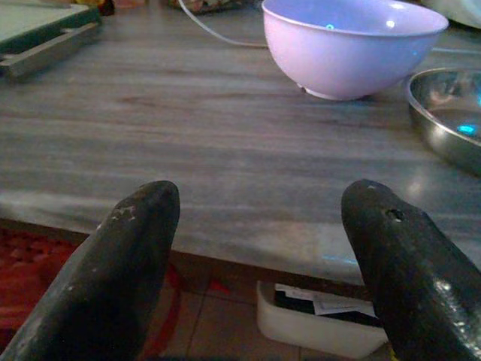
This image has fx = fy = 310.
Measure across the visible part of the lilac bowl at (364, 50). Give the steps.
True size ≈ 12.2 cm
Edges: (269, 50), (431, 50)
Size in pixels = 431 - 269 = 162 px
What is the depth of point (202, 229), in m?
0.17
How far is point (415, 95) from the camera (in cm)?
24.7
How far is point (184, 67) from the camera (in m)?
0.35
